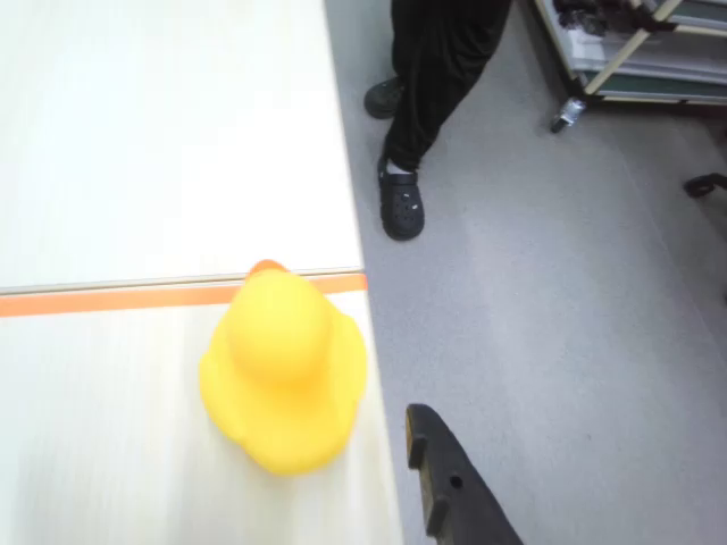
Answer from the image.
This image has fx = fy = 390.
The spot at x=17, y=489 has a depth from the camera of 13.7 centimetres.
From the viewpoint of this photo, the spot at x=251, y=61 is 25.5 centimetres away.
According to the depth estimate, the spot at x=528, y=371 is 79.1 centimetres from the camera.
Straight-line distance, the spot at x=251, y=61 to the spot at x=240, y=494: 25.0 centimetres.
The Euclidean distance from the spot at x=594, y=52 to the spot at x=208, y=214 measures 122.6 centimetres.
